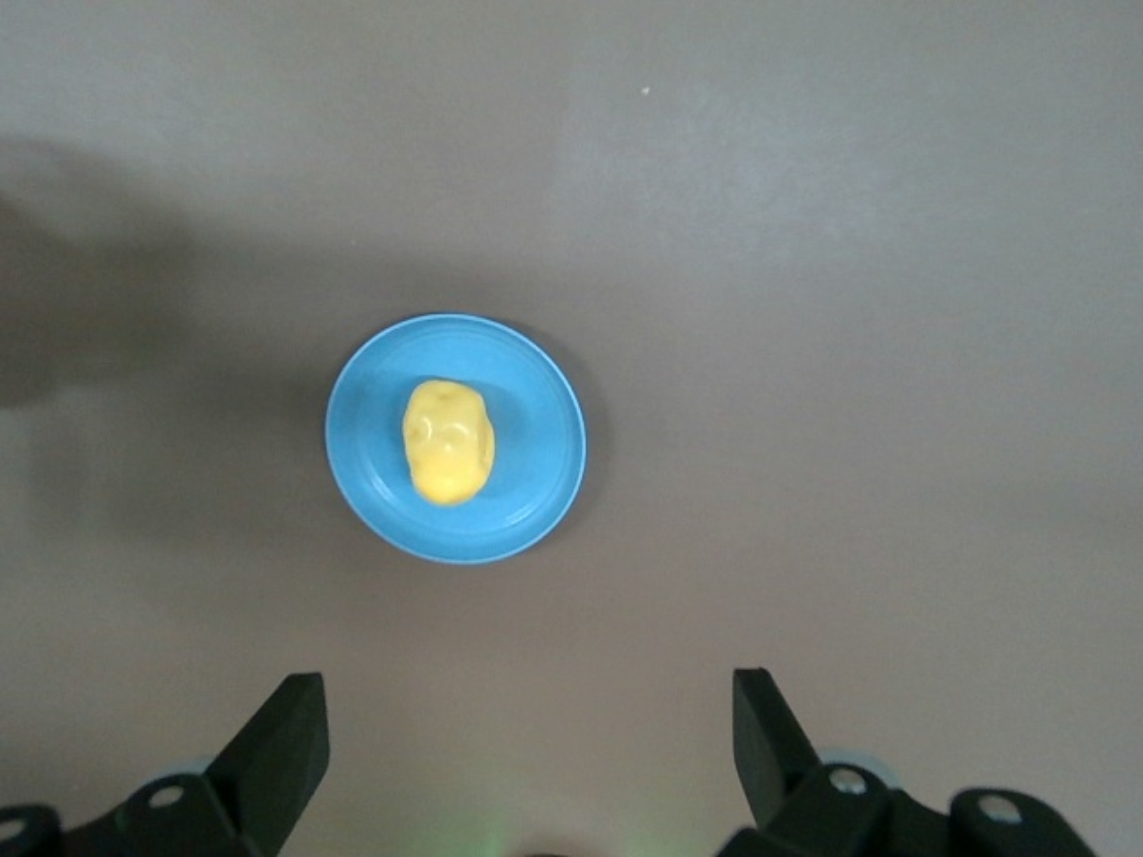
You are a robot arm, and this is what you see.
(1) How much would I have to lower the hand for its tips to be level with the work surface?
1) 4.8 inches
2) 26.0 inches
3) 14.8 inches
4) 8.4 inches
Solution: 3) 14.8 inches
